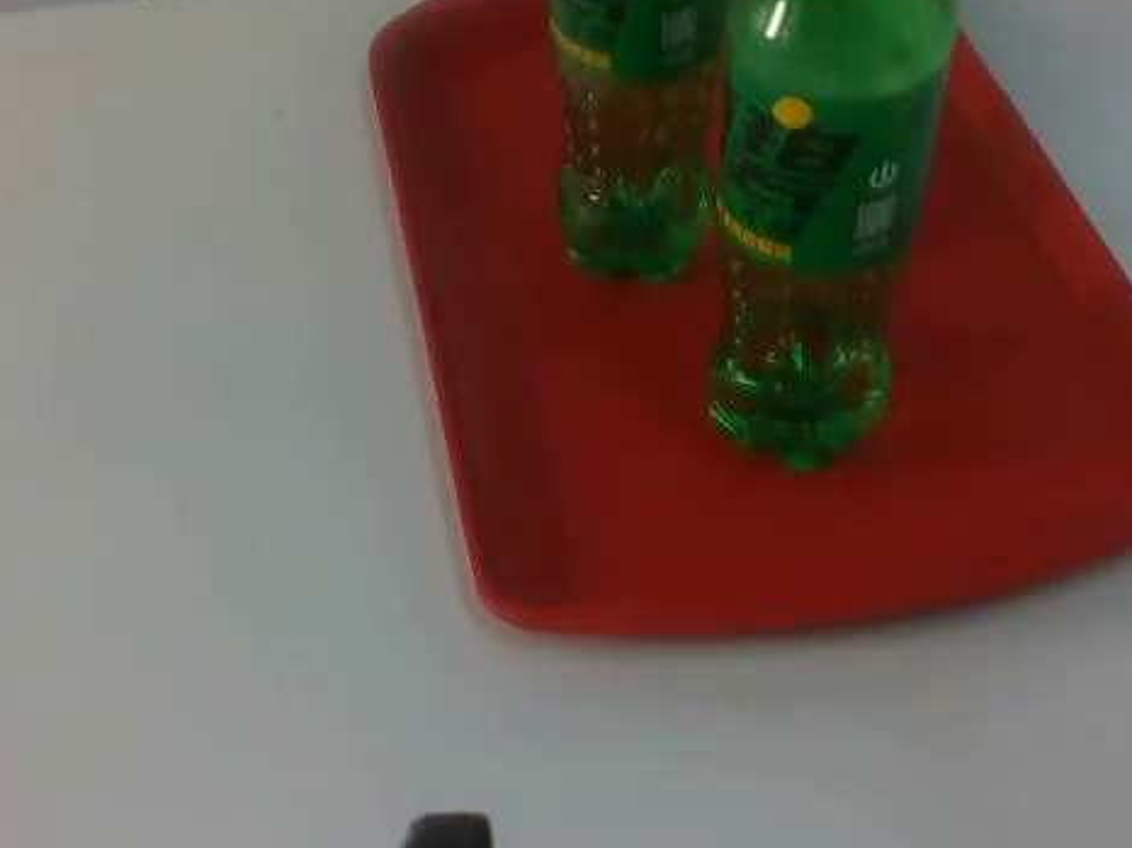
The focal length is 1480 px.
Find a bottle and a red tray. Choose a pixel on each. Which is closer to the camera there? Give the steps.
Bottle: pixel (844, 15), depth ≈ 38.3 cm
Red tray: pixel (1048, 441), depth ≈ 51.5 cm
Comparison: 38.3 < 51.5
Closer to the camera: bottle
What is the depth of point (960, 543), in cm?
48.7
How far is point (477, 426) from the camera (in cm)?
52.4
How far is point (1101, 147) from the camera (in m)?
0.620
